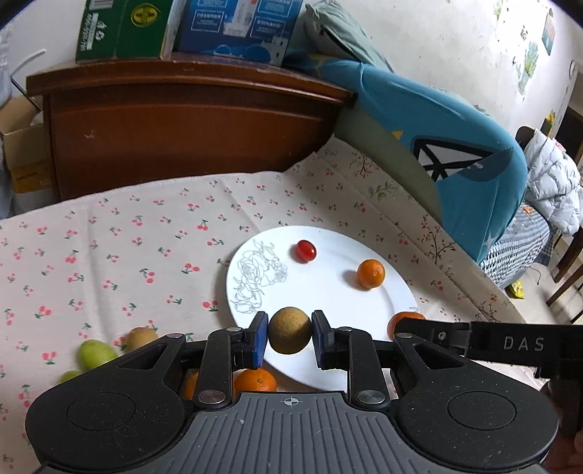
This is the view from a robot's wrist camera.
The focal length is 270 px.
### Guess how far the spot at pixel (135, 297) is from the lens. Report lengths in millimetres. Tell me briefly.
That's 205 mm.

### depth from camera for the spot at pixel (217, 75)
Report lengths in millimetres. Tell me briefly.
Close to 280 mm.

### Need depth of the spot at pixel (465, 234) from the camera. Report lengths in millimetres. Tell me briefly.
The camera is 279 mm from the spot at pixel (465, 234).

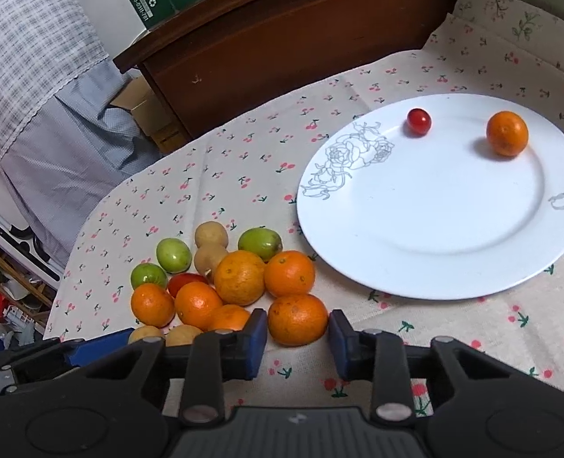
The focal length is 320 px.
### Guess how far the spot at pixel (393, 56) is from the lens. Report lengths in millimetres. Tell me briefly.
That's 352 mm.

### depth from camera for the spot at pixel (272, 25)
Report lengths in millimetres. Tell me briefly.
Close to 362 mm.

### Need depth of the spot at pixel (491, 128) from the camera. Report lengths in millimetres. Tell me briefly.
The camera is 183 mm from the spot at pixel (491, 128).

